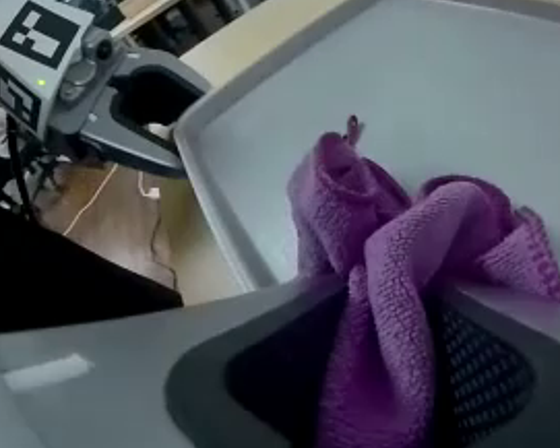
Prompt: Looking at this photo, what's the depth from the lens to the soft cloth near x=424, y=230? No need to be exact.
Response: Estimated at 9 cm.

